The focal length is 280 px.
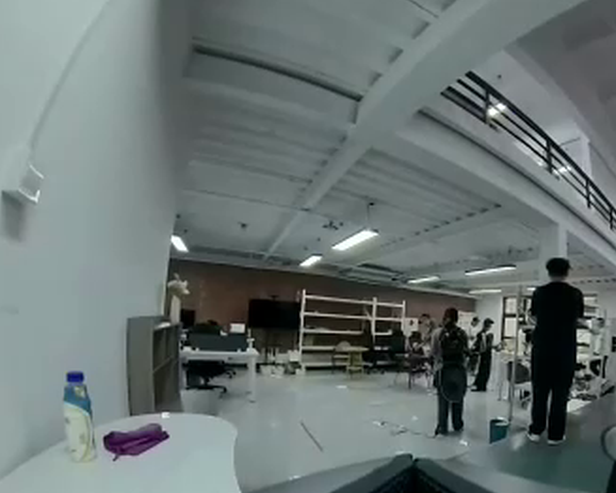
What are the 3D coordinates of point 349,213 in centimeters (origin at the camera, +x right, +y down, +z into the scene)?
(56.5, -47.2, 408.7)

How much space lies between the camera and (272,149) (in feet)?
9.43

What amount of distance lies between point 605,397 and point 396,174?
4975 millimetres

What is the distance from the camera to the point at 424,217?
150.24 inches

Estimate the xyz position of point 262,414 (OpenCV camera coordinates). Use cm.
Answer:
(-73.2, 220.4, 353.3)

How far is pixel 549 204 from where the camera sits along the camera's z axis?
243.4 cm

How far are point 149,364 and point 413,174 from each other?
270.9 centimetres

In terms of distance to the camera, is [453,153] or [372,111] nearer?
[372,111]

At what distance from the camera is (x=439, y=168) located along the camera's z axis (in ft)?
7.29

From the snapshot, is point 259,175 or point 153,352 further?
point 259,175

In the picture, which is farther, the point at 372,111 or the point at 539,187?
the point at 539,187

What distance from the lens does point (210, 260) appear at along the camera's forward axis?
238.45 inches

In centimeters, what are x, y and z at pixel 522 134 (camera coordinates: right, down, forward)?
(255.4, -160.9, 295.4)

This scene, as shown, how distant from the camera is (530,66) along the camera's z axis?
3.12m

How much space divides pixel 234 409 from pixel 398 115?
13.184 feet

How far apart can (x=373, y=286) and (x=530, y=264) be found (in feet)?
10.59

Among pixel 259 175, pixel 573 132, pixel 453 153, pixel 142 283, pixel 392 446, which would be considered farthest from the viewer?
pixel 573 132

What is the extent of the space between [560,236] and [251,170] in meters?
3.56

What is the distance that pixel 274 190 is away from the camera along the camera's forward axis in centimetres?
375.2

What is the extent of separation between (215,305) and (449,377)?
4779mm

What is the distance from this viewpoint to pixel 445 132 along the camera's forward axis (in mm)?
2083

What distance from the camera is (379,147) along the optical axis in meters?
2.14

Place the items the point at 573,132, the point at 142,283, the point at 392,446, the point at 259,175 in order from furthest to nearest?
1. the point at 573,132
2. the point at 259,175
3. the point at 392,446
4. the point at 142,283
